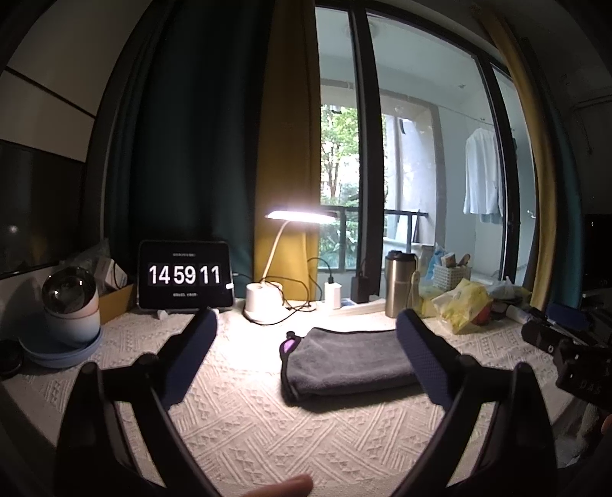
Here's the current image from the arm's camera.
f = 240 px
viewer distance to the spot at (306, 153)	56.0 cm
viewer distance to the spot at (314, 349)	35.9 cm
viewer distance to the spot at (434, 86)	196.1 cm
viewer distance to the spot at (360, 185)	76.7 cm
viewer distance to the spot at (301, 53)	49.6 cm
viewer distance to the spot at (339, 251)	235.1 cm
